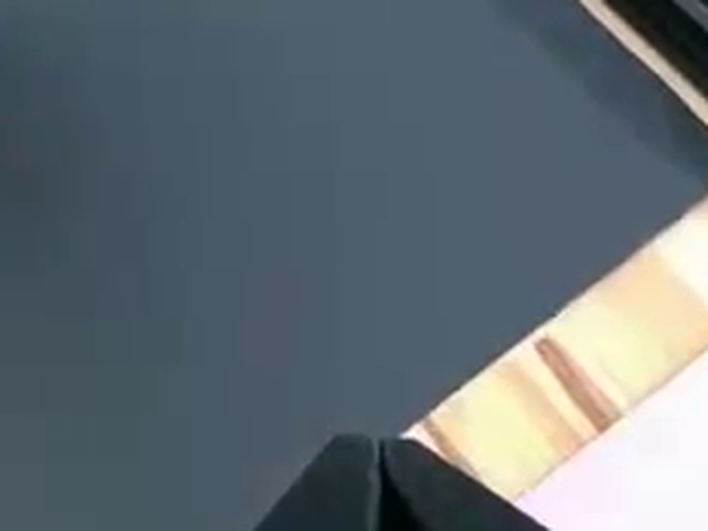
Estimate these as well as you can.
* **the point at (x=129, y=245) camera distance:** 27.9 centimetres
* **camera depth of the point at (x=498, y=321):** 28.2 centimetres
* **the point at (x=230, y=367) distance from the point at (x=498, y=321):** 7.7 centimetres
* **estimated depth of the point at (x=196, y=260):** 28.0 centimetres
* **Euclidean the point at (x=13, y=135)–the point at (x=398, y=483):** 23.5 centimetres
* **point-to-point distance the point at (x=196, y=260)–the point at (x=129, y=245):** 2.0 centimetres
